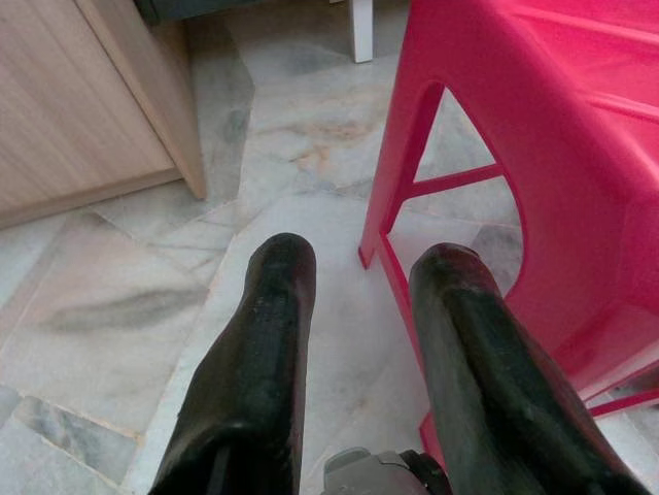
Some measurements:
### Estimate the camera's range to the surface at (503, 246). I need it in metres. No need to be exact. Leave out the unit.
0.65

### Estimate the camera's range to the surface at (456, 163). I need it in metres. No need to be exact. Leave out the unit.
0.74

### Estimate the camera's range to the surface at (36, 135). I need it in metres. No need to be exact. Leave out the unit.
0.55

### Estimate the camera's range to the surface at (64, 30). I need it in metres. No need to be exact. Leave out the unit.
0.45

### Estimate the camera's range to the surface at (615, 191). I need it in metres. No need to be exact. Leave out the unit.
0.16

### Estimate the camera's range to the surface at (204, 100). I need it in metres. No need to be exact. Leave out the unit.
0.88

